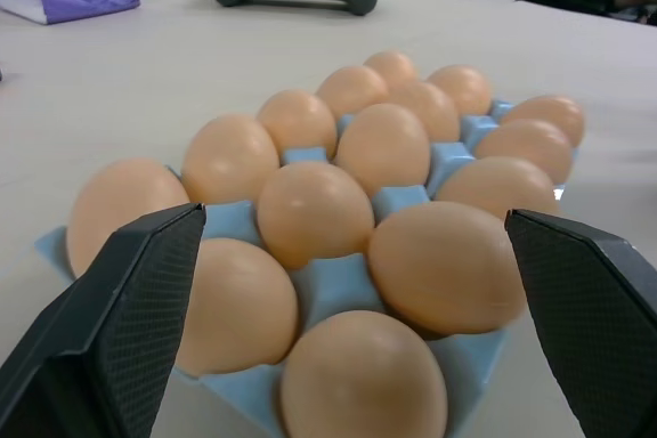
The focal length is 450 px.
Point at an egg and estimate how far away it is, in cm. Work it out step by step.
Position in the image: (363, 384)
Edges: (281, 388), (445, 388)
Size in the image = 445 - 281 = 164 px
Real size ~ 4.0 cm
Distance = focal length * real size / size in the image = 450 * 4.0 / 164 = 11.0 cm
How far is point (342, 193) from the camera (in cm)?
15.1
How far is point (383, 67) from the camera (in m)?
0.276
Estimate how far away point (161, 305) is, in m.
0.077
